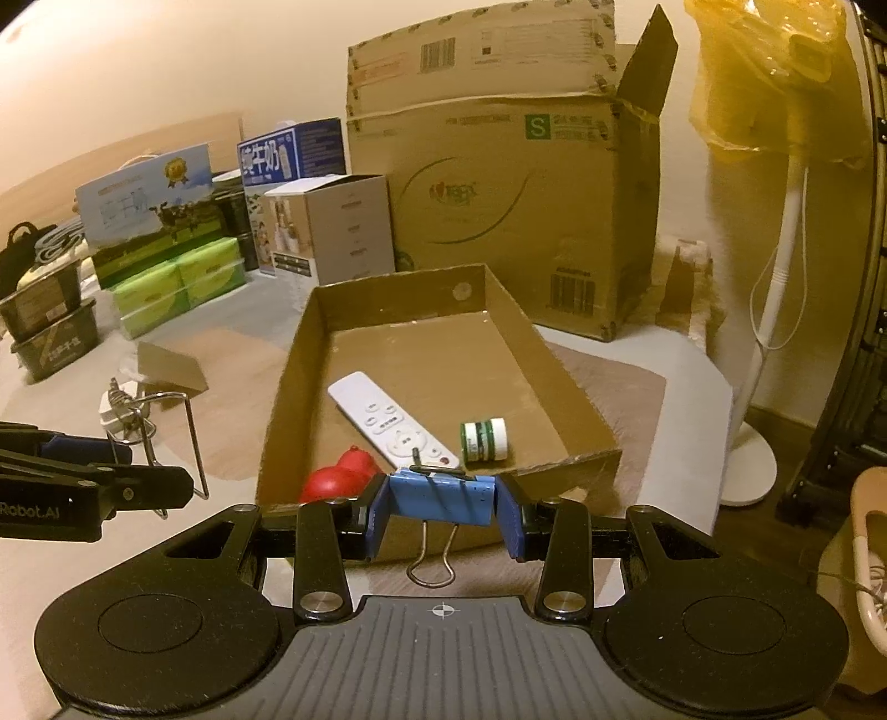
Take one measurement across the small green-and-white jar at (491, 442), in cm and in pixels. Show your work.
Real size ≈ 3.3 cm
Edges: (462, 446), (508, 440)
Size in the image = √((508 - 462)² + (446 - 440)²) = 46 px
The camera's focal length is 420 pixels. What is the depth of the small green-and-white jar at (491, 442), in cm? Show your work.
Depth = focal length × real size / size in the image = 420 × 3.3 / 46 = 30.1 cm
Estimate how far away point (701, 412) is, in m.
0.343
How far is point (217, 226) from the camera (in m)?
0.682
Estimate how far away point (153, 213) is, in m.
0.569
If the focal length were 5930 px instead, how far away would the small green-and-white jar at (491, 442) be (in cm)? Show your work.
Depth = focal length × real size / size in the image = 5930 × 3.3 / 46 = 425.4 cm
